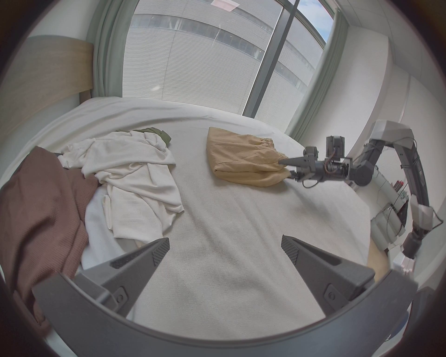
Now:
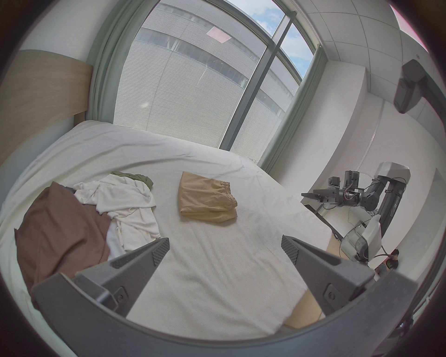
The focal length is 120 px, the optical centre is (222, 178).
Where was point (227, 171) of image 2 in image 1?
[259, 134]
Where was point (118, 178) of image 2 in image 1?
[121, 134]
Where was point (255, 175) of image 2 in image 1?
[288, 141]
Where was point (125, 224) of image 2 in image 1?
[120, 189]
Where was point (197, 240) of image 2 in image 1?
[244, 214]
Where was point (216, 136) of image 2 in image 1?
[239, 102]
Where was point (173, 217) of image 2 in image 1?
[203, 181]
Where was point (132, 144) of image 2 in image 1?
[144, 108]
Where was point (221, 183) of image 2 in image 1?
[262, 139]
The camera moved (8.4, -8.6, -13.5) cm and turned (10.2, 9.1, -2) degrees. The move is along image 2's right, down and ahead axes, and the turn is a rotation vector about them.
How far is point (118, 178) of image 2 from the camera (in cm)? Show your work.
Same point in image 1: (121, 134)
Lens distortion: too large to triangulate
Estimated depth ~ 35.3 cm
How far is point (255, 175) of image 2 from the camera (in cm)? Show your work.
Same point in image 1: (288, 141)
Lens distortion: too large to triangulate
Estimated depth ~ 116.7 cm
